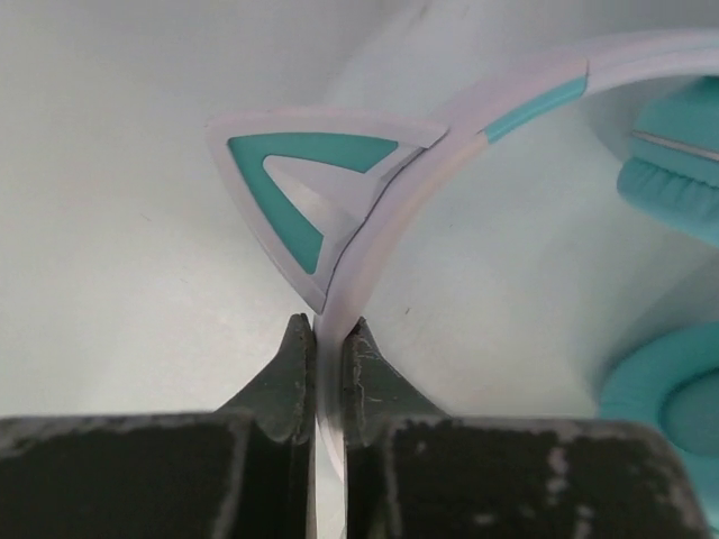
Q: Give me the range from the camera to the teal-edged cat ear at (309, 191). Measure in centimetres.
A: Around 11.0 centimetres.
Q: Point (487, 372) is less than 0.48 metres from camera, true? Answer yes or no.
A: Yes.
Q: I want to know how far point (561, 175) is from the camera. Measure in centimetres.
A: Around 18.0 centimetres.
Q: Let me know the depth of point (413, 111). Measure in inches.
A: Around 6.5 inches.
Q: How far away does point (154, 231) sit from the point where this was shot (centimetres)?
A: Around 16.6 centimetres.
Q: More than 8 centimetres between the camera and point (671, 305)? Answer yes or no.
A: Yes.
